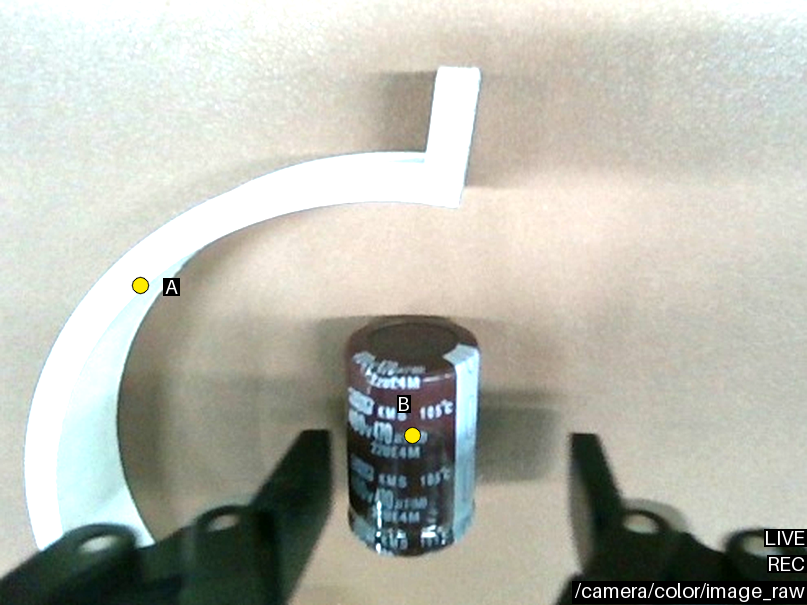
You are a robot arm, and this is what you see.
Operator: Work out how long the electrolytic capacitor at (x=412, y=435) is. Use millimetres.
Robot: About 54 mm
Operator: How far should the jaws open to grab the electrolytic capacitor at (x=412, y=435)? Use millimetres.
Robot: About 28 mm
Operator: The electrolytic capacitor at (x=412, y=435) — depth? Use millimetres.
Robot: About 131 mm
